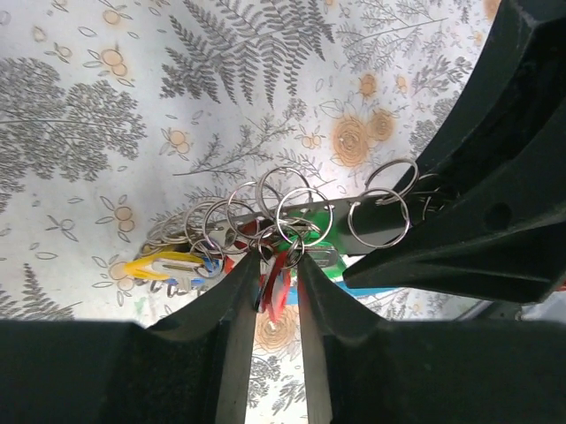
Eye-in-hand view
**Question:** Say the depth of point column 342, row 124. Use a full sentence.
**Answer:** Measured from the camera, point column 342, row 124 is 30.3 centimetres away.

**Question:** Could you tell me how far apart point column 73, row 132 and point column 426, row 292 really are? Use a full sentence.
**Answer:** Going straight from point column 73, row 132 to point column 426, row 292 covers 35.8 centimetres.

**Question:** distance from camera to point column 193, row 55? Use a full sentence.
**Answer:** The depth of point column 193, row 55 is 23.4 centimetres.

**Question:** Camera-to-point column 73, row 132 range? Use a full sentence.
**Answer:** Point column 73, row 132 is at a depth of 20.2 centimetres.

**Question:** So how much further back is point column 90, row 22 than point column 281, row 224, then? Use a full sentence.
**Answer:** The camera's distance to point column 90, row 22 is greater than its distance to point column 281, row 224 by 6.7 centimetres.

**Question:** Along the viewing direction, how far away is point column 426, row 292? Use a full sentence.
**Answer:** The estimated depth of point column 426, row 292 from the camera is 37.8 centimetres.

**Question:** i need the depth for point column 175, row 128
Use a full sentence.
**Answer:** The range from the camera to point column 175, row 128 is 23.1 centimetres.

